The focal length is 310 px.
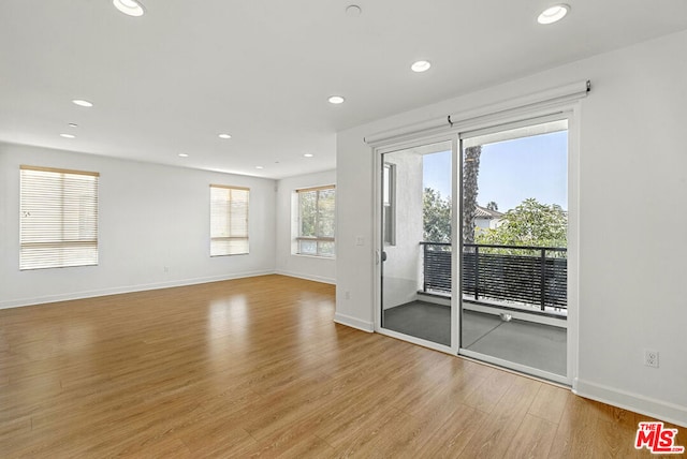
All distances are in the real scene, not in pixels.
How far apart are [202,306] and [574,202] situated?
5.18 m

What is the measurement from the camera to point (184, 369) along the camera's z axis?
283 cm

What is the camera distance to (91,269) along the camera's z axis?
561 centimetres

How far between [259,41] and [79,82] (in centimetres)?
186

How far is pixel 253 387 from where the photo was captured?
2502 millimetres

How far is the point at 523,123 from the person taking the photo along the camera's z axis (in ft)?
9.04

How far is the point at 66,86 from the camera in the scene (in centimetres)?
280

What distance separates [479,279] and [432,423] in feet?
4.90

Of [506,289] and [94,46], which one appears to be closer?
[94,46]

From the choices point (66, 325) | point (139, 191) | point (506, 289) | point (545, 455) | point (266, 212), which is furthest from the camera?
point (266, 212)

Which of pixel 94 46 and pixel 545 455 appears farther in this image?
pixel 94 46

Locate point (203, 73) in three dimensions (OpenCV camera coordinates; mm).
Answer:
(-1185, -1321, 2580)

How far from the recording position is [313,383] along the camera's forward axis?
2.57 meters

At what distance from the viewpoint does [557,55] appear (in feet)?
7.58

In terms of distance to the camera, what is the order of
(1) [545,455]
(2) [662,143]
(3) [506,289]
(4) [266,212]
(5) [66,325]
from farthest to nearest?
(4) [266,212] > (5) [66,325] > (3) [506,289] > (2) [662,143] > (1) [545,455]

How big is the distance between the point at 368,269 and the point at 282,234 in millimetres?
4943

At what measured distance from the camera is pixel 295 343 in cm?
345

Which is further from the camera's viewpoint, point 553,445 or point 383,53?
point 383,53

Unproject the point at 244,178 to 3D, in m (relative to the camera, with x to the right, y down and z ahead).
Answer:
(-2.57, -1.32, 7.89)

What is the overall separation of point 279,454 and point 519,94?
3.25 meters

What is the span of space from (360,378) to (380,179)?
88.9 inches

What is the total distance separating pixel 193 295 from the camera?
584 centimetres

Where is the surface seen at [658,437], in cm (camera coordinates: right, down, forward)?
(198, 131, 192)
